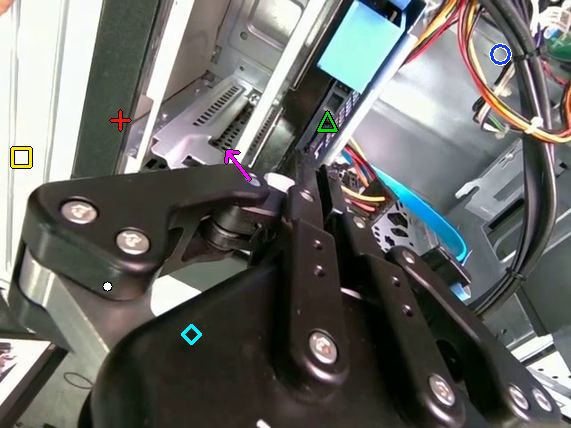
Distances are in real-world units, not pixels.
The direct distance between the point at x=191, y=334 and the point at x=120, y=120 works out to 11.1 centimeters.
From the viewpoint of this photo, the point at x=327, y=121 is 15.2 centimeters away.
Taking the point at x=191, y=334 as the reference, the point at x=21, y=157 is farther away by 31.7 centimeters.
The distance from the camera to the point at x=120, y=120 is 14.3 centimeters.
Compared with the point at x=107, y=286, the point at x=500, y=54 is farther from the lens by 18.9 centimeters.
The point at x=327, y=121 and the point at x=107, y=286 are 11.2 centimeters apart.
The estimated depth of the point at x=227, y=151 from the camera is 20.4 centimeters.
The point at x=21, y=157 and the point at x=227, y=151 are 31.1 centimeters apart.
